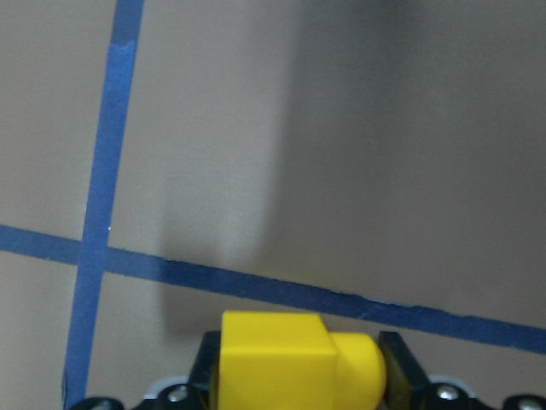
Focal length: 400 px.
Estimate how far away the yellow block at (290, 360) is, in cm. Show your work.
Physical size ~ 5.6 cm
Endpoints: (220, 360), (382, 360)
Size in the image = 382 - 220 = 162 px
Depth = focal length * physical size / size in the image = 400 * 5.6 / 162 = 13.8 cm
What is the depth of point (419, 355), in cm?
15.8
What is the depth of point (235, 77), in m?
0.148
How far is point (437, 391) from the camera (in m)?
0.110
